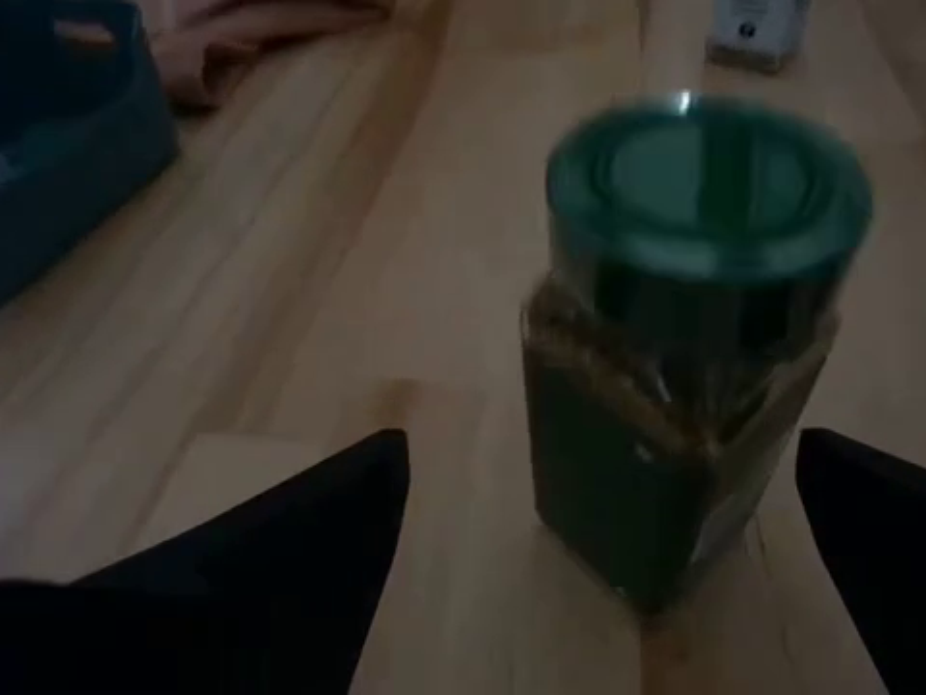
In the hand cam, gripper up or down to aim squarely at the green-lidded jar? -> Head up to aim at the green-lidded jar.
